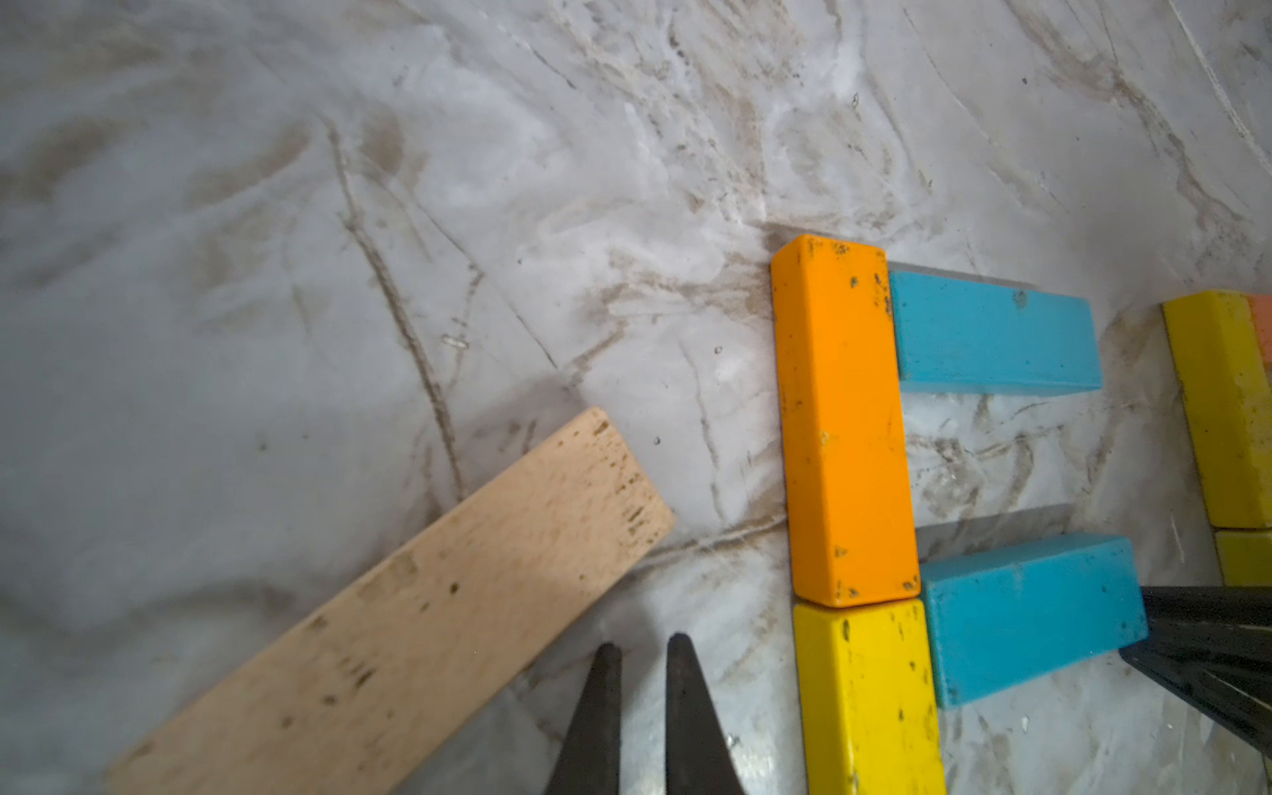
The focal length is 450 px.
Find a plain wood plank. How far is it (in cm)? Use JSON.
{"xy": [413, 619], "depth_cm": 7.6}
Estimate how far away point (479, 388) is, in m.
0.098
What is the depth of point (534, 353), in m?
0.103
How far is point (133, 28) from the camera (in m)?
0.086
